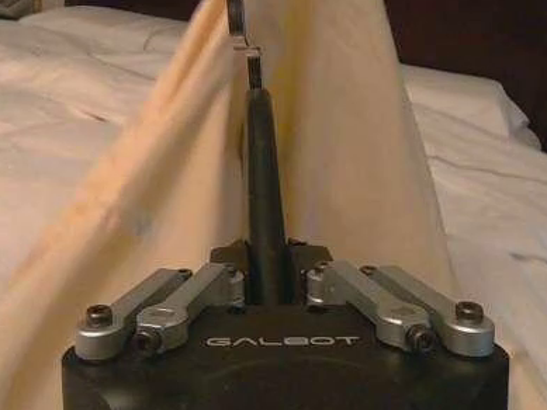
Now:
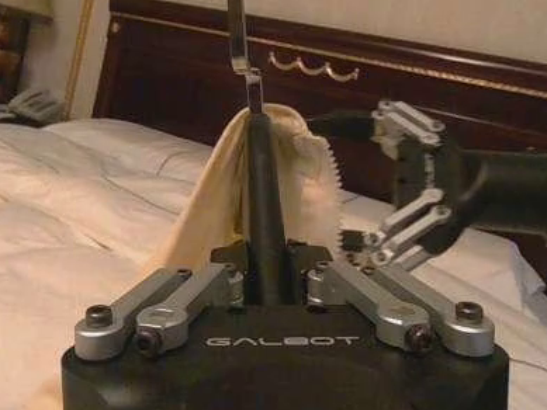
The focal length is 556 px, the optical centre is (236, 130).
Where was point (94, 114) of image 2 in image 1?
[67, 2]
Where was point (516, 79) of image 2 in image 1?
out of view
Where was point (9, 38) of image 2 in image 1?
out of view
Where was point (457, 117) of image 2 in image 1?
out of view
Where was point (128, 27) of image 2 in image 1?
out of view
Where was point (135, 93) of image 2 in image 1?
out of view
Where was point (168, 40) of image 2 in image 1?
out of view
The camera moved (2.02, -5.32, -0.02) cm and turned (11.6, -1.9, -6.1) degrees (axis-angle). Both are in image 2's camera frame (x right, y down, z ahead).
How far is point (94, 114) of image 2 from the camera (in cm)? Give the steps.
In image 1: (67, 2)
Lens distortion: small
Corrected for the turn = (67, 2) rotated by (-11.6, 1.9, 6.1) degrees = (99, 102)
Parallax in y = 102 - 114 = -12 px
Pixels from centre = 102 - 130 = -28 px
Depth = (focal length · move down - pixels from centre · move ahead) / parallax = (556 · (-5.32) - (-28) · (-0.02)) / (-12) = (-2957.92 - 0.56) / (-12) = -2958.48 / (-12) = 246.5 cm
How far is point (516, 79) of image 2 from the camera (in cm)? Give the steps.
In image 1: out of view, so can't triangulate
Depth ≈ 165.2 cm
